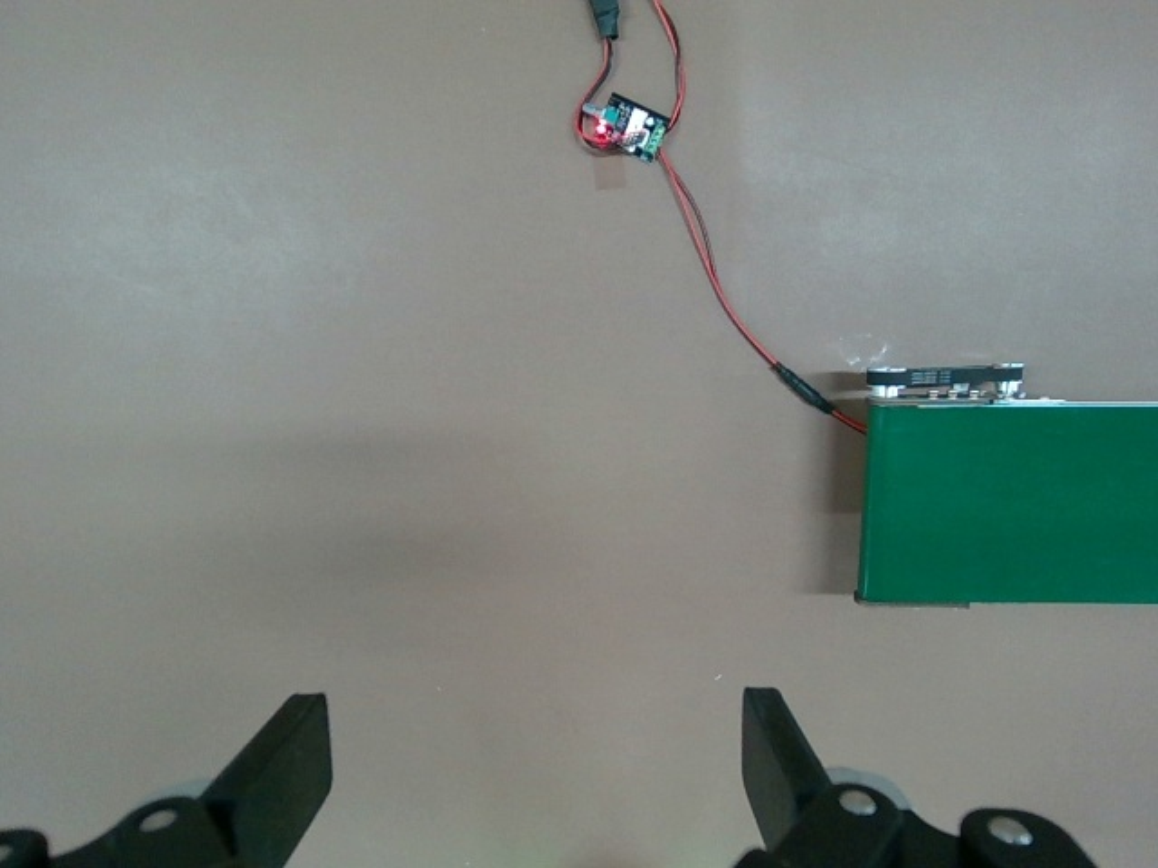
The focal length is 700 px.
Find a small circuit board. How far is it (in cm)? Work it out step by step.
Pixel: (628, 125)
Opposite edges: (585, 107), (661, 141)
Size in the image = √((661 - 585)² + (141 - 107)²) = 83 px
True size ≈ 6.3 cm
Depth = focal length · true size / size in the image = 700 · 6.3 / 83 = 53.1 cm
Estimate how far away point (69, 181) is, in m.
0.568
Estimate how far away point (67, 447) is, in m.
0.610
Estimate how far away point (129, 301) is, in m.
0.583
